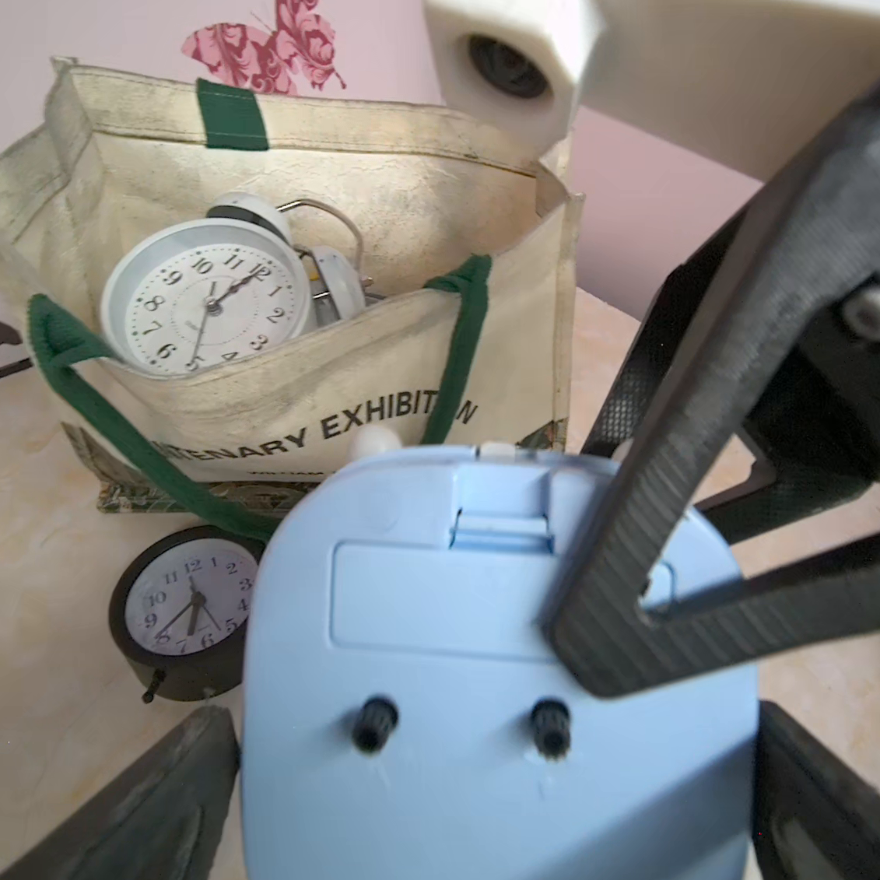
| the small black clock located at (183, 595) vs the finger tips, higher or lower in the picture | Higher. |
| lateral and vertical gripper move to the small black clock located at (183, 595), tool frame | 173 mm left, 127 mm down. |
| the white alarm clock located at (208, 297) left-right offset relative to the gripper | 142 mm left. |
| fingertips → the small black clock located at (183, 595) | 276 mm. |
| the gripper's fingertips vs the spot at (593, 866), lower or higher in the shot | Higher. |
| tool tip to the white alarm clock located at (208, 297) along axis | 218 mm. |
